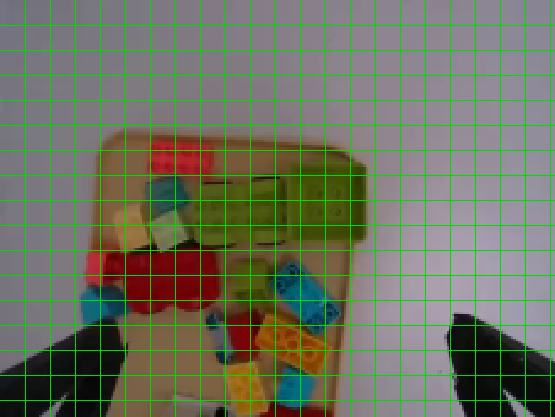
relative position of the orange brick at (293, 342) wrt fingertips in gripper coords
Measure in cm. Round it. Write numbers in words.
one centimetre right / seventeen centimetres down / fifteen centimetres forward
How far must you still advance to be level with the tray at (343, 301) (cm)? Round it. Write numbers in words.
eighteen centimetres
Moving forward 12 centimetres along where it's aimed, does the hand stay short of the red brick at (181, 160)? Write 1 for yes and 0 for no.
1
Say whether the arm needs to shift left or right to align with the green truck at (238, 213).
left
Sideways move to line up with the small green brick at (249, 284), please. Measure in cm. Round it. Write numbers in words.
three centimetres left
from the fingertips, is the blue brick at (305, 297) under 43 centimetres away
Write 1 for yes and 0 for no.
1
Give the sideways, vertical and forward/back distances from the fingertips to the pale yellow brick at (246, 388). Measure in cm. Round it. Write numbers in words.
four centimetres left / twenty-one centimetres down / fourteen centimetres forward
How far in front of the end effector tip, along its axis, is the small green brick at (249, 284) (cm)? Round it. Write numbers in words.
seventeen centimetres
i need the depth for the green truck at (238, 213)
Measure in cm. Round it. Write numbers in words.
thirty-one centimetres
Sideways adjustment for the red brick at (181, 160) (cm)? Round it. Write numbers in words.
ten centimetres left
